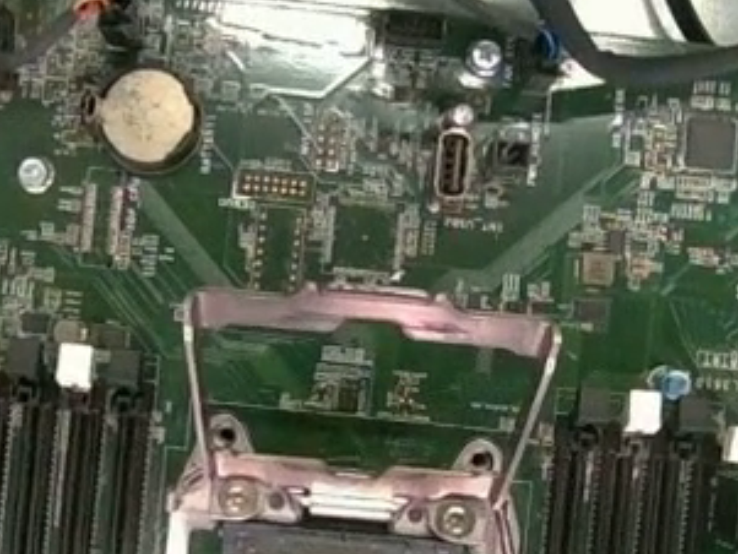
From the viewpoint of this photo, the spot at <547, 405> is 0.212 m away.
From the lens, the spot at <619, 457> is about 0.206 m away.
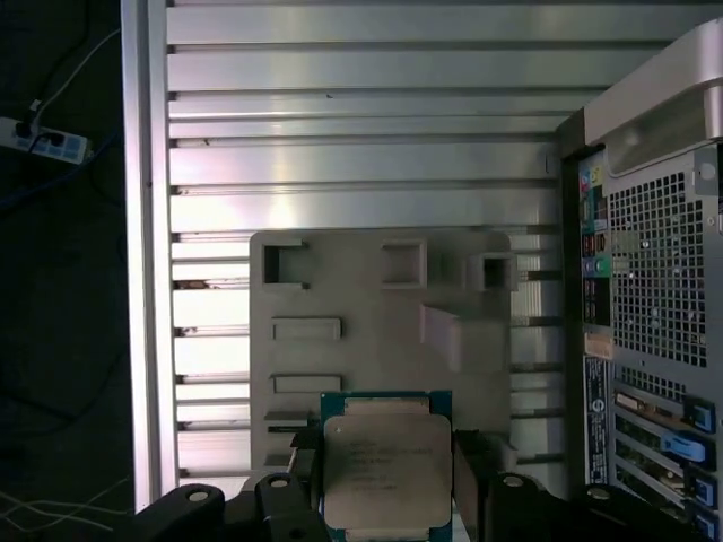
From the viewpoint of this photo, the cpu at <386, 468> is 0.143 m away.
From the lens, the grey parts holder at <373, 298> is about 0.371 m away.
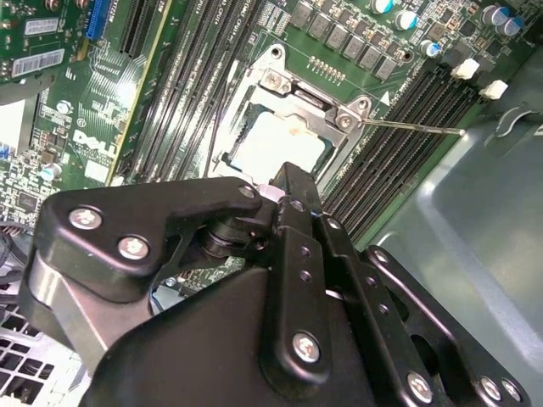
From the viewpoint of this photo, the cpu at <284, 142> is 0.197 m away.
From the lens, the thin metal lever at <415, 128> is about 0.195 m away.
